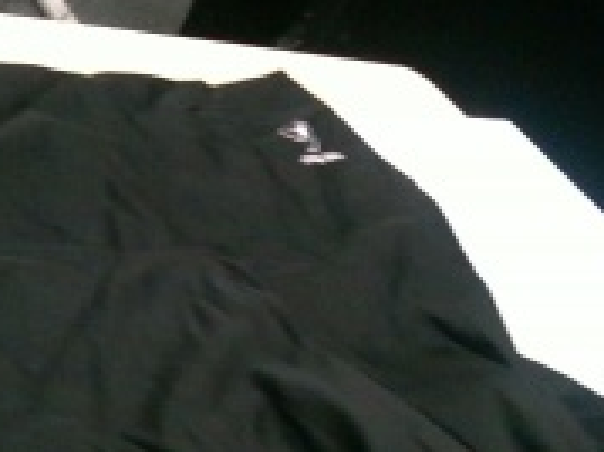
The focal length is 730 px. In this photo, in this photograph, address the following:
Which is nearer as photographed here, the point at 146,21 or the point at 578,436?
the point at 578,436

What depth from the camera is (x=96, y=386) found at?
22.1cm

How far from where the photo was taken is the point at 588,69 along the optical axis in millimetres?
1251

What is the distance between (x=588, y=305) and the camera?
464mm

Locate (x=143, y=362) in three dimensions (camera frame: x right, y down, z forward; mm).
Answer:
(-53, 46, 238)

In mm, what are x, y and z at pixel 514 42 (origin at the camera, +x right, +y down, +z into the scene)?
(370, -325, 1359)

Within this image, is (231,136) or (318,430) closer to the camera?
(318,430)

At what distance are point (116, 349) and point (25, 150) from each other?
0.097 meters

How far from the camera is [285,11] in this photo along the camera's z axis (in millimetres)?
1551

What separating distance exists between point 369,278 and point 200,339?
113 mm

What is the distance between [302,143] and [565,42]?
101.8 cm

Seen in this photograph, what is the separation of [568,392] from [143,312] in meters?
0.225

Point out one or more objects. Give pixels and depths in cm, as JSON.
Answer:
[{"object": "shorts", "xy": [180, 396], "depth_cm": 23.7}]

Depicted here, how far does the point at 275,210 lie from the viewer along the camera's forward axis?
34.8 cm

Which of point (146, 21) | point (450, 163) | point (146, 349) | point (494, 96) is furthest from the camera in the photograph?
point (146, 21)

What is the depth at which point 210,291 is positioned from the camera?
283 millimetres

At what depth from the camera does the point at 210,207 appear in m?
0.323

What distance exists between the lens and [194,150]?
13.66 inches
